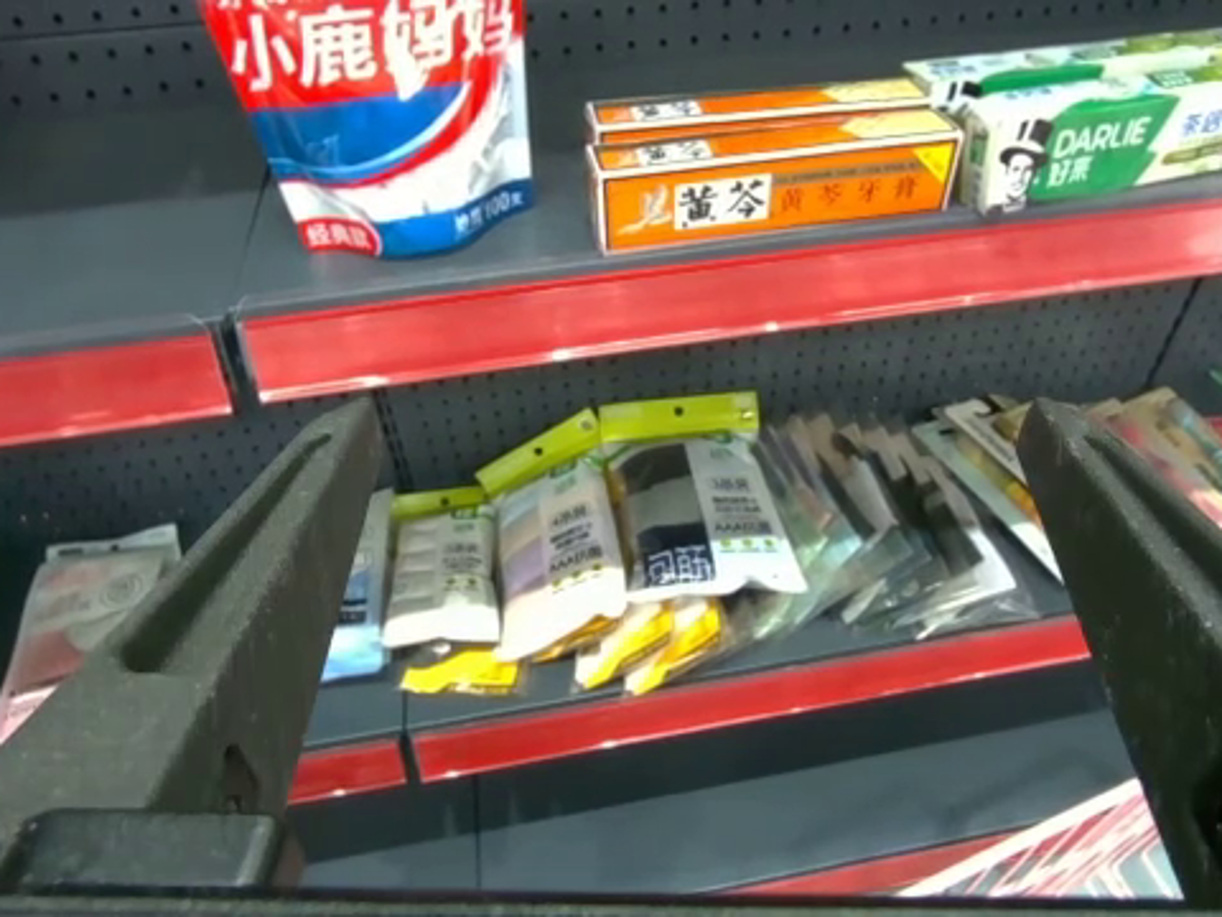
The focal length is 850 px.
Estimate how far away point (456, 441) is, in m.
0.85
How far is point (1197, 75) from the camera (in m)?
0.46
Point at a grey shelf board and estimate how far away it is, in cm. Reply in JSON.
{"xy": [49, 233], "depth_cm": 48.7}
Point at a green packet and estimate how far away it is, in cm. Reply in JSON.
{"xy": [1101, 136], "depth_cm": 44.4}
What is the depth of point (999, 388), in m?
0.97
